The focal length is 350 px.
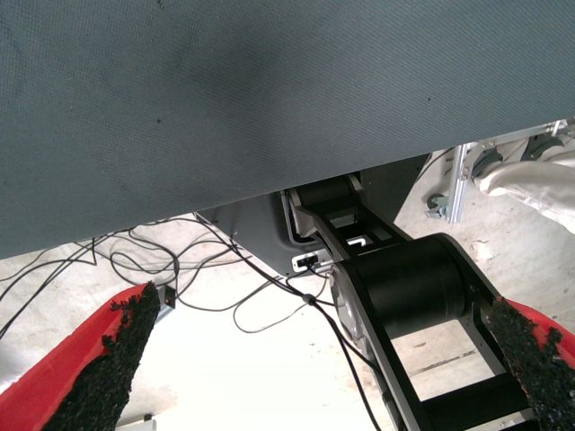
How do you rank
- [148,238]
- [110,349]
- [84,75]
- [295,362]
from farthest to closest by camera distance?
[295,362] > [148,238] > [84,75] > [110,349]

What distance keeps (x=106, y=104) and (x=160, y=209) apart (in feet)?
0.15

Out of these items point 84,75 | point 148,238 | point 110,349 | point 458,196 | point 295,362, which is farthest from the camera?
point 295,362

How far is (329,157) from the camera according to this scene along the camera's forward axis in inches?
5.87

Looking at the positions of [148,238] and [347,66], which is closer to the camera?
[347,66]

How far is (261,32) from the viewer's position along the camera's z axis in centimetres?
11.6

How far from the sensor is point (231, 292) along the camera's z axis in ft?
3.78

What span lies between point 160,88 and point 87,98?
2.4cm

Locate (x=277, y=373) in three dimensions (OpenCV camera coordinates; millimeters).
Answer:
(-70, 656, 1480)

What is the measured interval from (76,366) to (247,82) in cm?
10.0

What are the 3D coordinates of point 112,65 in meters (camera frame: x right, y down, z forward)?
(-0.058, -0.049, 0.111)

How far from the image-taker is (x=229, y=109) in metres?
0.13

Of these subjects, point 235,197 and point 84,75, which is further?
point 235,197

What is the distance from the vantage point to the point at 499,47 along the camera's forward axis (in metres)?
0.14

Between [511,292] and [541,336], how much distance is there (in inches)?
76.03

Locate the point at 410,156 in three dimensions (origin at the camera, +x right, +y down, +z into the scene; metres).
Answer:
(0.053, -0.028, 0.158)

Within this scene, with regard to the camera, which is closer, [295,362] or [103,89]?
[103,89]

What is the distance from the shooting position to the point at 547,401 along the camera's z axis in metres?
0.07

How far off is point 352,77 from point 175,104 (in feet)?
0.22

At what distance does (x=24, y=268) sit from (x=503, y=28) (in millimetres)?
1212

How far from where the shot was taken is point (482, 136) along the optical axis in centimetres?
16.2

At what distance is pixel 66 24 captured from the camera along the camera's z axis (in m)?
0.10

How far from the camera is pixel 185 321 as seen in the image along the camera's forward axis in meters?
1.19
